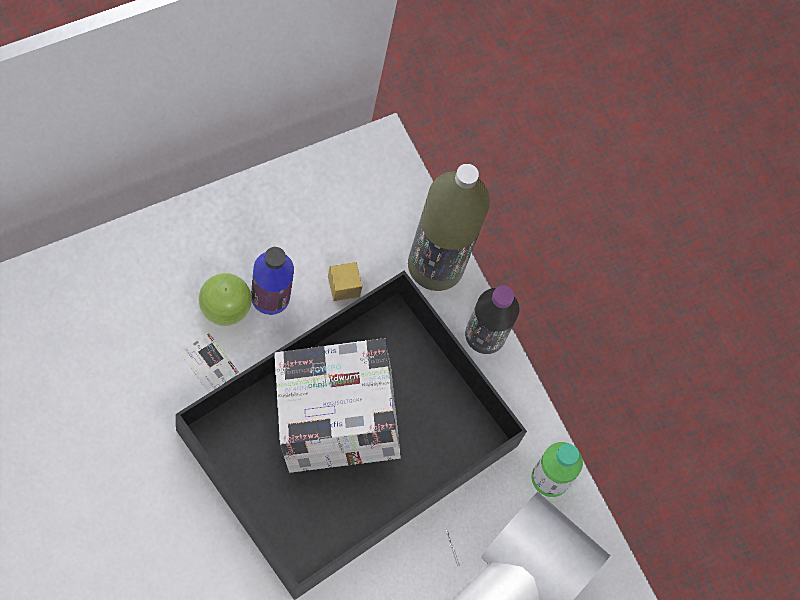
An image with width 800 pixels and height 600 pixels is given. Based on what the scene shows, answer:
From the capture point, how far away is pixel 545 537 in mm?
1852

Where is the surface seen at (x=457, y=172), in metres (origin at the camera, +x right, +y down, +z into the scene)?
(0.078, -0.173, 2.228)

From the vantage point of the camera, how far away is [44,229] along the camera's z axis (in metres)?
2.580

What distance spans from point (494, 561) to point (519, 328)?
1421 millimetres

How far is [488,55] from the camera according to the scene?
3.498 metres

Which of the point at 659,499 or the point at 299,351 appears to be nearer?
the point at 299,351

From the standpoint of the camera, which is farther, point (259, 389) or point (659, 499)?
point (659, 499)

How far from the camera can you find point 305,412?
2.272m

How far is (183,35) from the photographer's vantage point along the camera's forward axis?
2245mm

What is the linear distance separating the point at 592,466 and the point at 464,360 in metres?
0.858

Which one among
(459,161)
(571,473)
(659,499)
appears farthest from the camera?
(459,161)

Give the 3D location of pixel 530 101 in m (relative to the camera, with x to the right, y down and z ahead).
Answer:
(0.276, -0.419, 3.468)

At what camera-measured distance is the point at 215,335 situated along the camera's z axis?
2.429 meters

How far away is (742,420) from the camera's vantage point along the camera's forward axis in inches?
127.94

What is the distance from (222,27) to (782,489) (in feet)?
5.093

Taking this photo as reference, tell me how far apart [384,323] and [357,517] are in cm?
30.2

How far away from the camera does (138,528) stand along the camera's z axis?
2.307 meters
